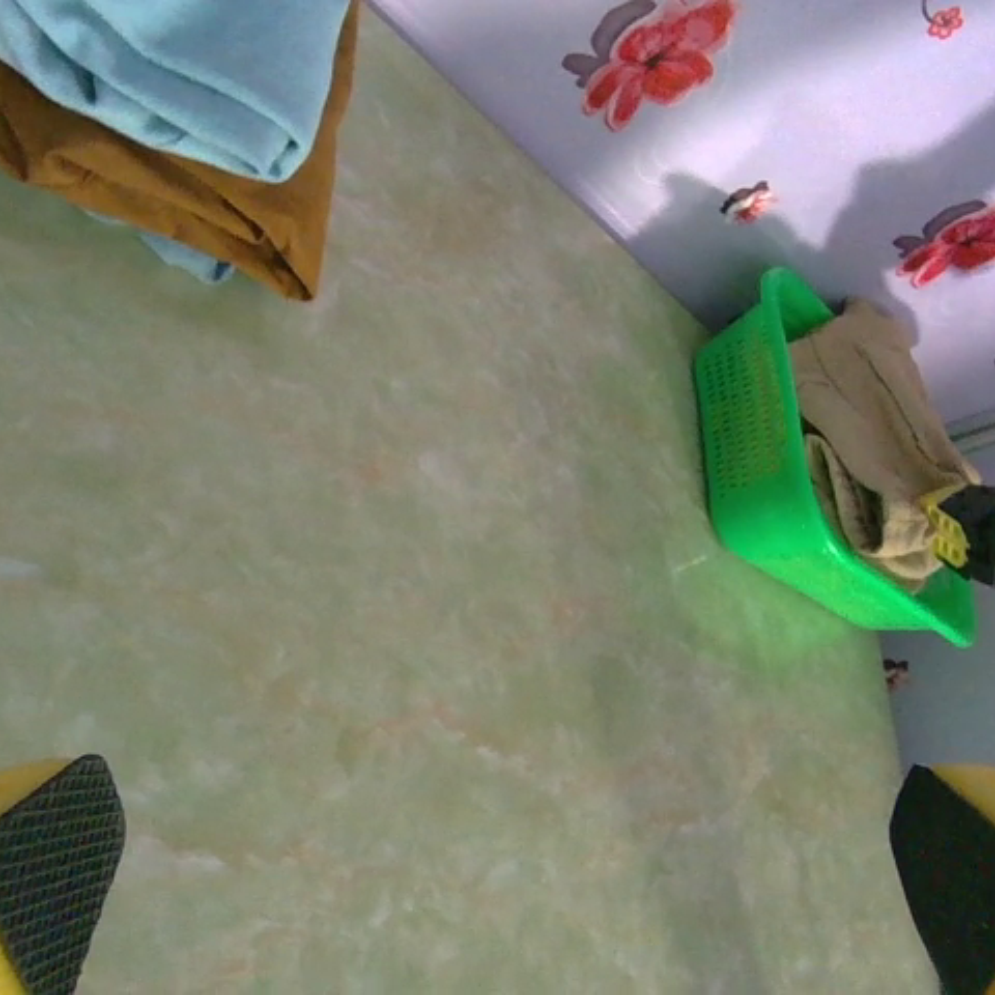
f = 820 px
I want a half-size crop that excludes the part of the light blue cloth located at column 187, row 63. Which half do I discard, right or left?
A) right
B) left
B
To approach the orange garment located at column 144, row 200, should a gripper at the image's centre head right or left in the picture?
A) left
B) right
A
